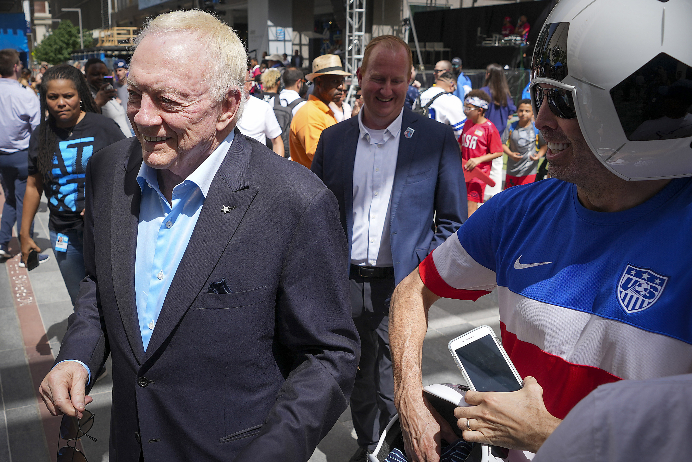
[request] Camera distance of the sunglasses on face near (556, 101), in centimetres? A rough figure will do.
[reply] ~155 centimetres
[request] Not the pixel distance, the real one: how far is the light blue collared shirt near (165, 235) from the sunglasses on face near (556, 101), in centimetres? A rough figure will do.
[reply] ~95 centimetres
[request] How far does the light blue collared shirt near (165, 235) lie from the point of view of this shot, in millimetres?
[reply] ~1792 millimetres
